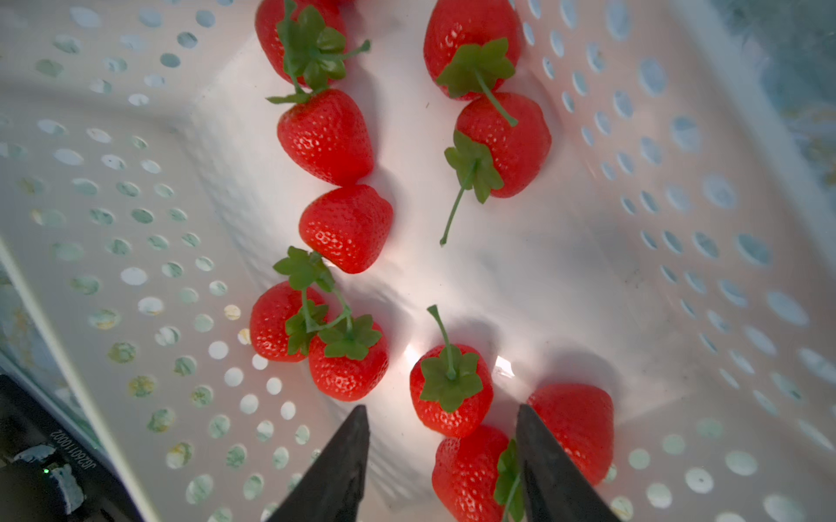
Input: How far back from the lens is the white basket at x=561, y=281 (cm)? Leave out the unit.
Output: 14.7
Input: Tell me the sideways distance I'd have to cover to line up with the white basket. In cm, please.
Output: 6.4 to the right
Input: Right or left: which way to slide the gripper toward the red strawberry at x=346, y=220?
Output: left
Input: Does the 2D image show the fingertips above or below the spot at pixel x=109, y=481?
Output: above
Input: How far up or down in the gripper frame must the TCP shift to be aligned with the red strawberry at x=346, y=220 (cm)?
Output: 4.1 up
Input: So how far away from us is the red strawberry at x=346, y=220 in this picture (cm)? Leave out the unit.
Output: 13.8
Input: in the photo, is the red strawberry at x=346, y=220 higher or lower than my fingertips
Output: higher
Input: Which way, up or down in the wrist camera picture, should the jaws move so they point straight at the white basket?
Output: up
